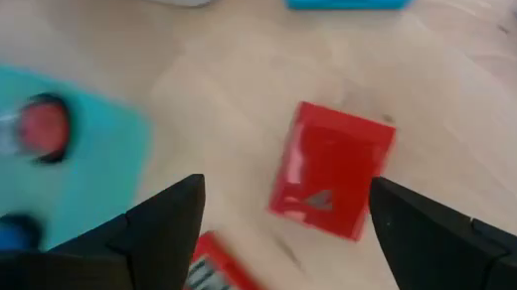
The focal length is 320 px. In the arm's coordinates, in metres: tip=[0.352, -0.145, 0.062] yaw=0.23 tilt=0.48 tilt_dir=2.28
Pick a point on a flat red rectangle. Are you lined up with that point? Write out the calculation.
Flat red rectangle: at (334, 170)
Where the gripper would land: (298, 180)
Offset right in the picture ≈ 0.016 m
Offset up in the picture ≈ 0.004 m
Picture right, in the arm's axes = (cos(yaw), sin(yaw)) = (cos(0.23), sin(0.23)) = (0.974, 0.228)
Picture up, in the arm's axes = (-sin(yaw), cos(yaw)) = (-0.228, 0.974)
Move = offset right * picture right + offset up * picture up = 0.016 * (0.974, 0.228) + 0.004 * (-0.228, 0.974) = (0.015, 0.008) m
Goal = tip + move = (0.352, -0.145) + (0.015, 0.008) = (0.367, -0.137) m
Distance to move = sqrt(0.015^2 + 0.008^2) = 0.017 m
Lined up (within 0.02 m)? 0.017 < 0.02, so yes
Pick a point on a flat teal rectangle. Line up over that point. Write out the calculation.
Flat teal rectangle: at (105, 155)
Where the gripper would land: (298, 180)
Offset right in the picture ≈ -0.122 m
Offset up in the picture ≈ 0.012 m
Picture right, in the arm's axes = (cos(yaw), sin(yaw)) = (cos(0.23), sin(0.23)) = (0.974, 0.228)
Picture up, in the arm's axes = (-sin(yaw), cos(yaw)) = (-0.228, 0.974)
Move = offset right * picture right + offset up * picture up = -0.122 * (0.974, 0.228) + 0.012 * (-0.228, 0.974) = (-0.122, -0.016) m
Goal = tip + move = (0.352, -0.145) + (-0.122, -0.016) = (0.230, -0.161) m
Distance to move = sqrt((-0.122)^2 + (-0.016)^2) = 0.123 m
Already lined up (within 0.02 m)? 0.123 >= 0.02, so no
